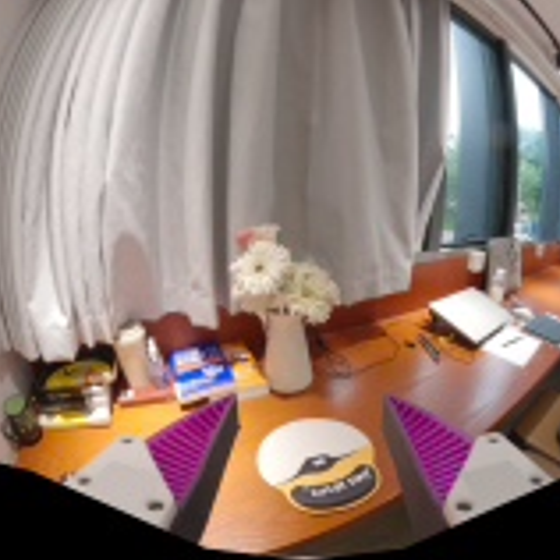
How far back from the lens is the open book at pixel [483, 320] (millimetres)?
935mm
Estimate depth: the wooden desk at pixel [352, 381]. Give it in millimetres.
771mm
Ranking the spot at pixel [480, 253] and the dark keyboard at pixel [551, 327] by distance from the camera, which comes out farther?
the spot at pixel [480, 253]
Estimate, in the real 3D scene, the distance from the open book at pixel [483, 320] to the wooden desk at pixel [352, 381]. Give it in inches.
22.7in
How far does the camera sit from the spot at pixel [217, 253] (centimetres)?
76.4cm
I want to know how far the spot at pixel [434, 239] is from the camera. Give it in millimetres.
1103mm
